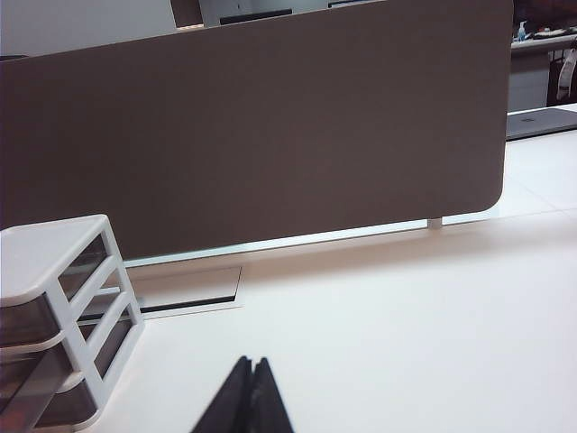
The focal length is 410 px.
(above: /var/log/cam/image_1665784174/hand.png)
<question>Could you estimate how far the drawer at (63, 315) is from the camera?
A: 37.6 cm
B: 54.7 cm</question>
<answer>A: 37.6 cm</answer>
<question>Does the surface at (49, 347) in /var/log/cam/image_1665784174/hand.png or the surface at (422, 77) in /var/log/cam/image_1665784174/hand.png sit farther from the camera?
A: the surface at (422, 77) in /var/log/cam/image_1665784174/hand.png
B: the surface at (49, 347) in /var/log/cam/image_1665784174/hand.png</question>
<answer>A: the surface at (422, 77) in /var/log/cam/image_1665784174/hand.png</answer>
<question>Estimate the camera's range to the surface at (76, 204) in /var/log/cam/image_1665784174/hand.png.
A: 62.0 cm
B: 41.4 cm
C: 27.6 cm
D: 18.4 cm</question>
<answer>A: 62.0 cm</answer>
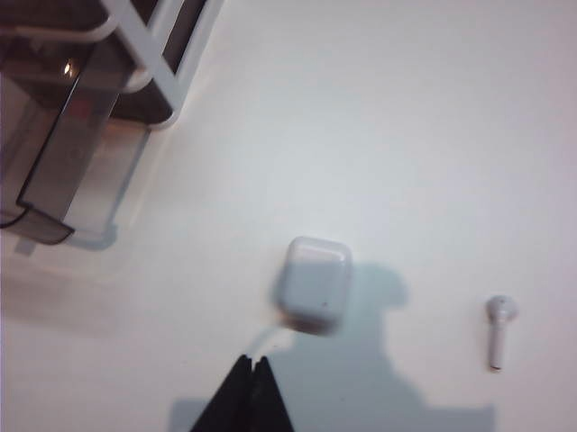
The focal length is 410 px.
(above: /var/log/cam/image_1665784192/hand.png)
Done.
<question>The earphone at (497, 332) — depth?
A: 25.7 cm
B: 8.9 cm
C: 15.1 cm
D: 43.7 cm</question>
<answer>A: 25.7 cm</answer>
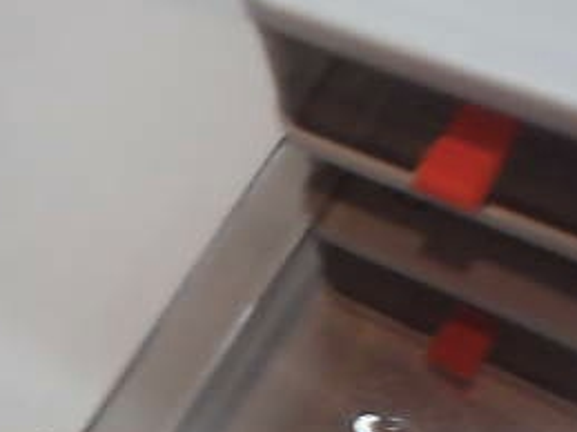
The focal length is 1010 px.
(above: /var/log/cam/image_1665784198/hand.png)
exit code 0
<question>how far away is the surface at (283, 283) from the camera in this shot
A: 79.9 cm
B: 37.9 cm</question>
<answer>B: 37.9 cm</answer>
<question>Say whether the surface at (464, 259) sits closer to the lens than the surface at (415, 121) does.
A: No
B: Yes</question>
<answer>A: No</answer>
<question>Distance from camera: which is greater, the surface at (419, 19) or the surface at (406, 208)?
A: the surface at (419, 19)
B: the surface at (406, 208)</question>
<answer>B: the surface at (406, 208)</answer>
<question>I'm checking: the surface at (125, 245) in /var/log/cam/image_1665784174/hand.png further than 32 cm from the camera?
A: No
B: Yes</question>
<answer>B: Yes</answer>
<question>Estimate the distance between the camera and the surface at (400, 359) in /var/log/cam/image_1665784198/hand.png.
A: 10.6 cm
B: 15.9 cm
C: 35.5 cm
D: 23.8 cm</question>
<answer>C: 35.5 cm</answer>
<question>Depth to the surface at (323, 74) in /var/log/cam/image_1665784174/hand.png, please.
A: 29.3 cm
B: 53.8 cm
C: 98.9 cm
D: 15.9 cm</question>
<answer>B: 53.8 cm</answer>
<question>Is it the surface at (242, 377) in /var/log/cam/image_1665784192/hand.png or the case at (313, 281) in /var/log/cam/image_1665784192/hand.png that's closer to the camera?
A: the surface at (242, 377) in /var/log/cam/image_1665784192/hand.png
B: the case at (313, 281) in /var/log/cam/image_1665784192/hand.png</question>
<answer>A: the surface at (242, 377) in /var/log/cam/image_1665784192/hand.png</answer>
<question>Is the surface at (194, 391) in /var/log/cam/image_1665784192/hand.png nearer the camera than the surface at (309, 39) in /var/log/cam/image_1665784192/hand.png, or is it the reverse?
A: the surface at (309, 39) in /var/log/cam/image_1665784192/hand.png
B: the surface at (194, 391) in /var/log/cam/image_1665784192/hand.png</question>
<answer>B: the surface at (194, 391) in /var/log/cam/image_1665784192/hand.png</answer>
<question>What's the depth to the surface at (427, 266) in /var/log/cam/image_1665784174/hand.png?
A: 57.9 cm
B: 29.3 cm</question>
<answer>A: 57.9 cm</answer>
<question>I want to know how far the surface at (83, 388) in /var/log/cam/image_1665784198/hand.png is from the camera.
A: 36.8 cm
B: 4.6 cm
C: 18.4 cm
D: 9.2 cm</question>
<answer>A: 36.8 cm</answer>
